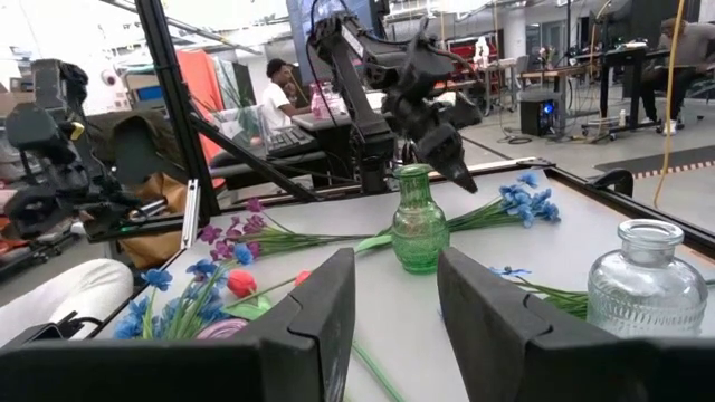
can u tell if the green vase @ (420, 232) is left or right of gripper Going by the photo, right.
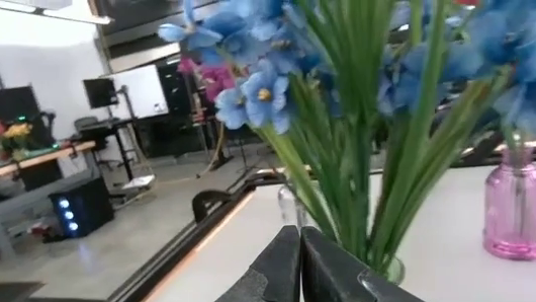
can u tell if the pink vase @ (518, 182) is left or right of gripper Going by the photo, right.
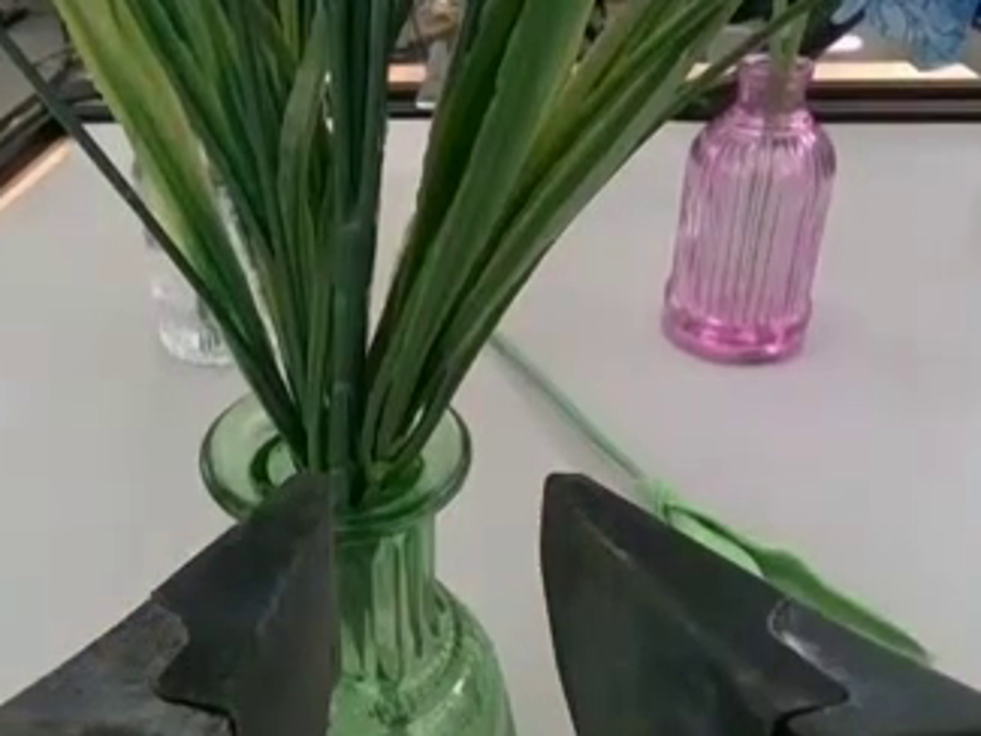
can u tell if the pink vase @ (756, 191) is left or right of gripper Going by the photo, right.
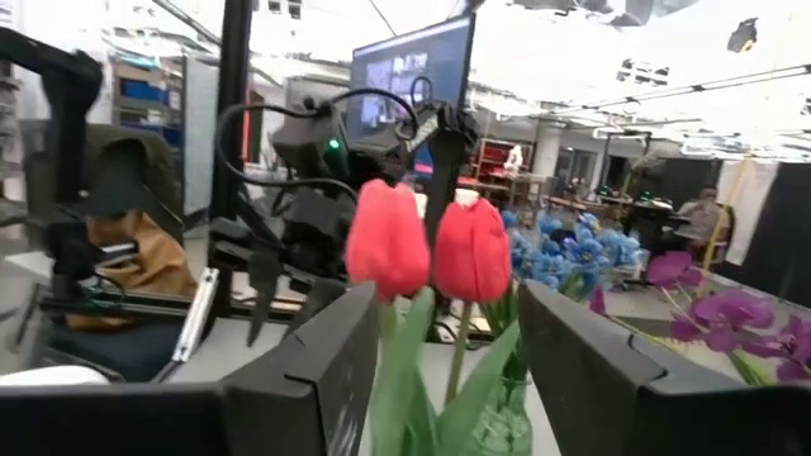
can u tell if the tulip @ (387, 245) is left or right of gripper Going by the photo, left.
